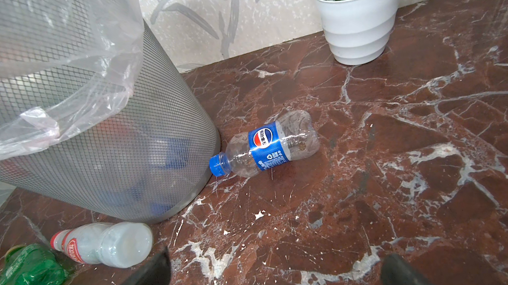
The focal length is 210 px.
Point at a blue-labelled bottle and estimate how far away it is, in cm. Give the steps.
Location: (285, 141)
Edge pixels: (209, 165), (313, 129)
Size in the image = sqrt((313 - 209)^2 + (165 - 129)^2) = 110 px
Real size: about 15.5 cm
Depth = focal length * real size / size in the image = 210 * 15.5 / 110 = 29.6 cm
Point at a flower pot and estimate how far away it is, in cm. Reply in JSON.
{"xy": [357, 20], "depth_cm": 30.6}
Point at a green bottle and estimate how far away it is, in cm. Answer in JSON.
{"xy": [32, 278], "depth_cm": 29.8}
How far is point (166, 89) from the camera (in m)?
0.269
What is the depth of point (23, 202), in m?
0.506
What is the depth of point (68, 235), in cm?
31.5
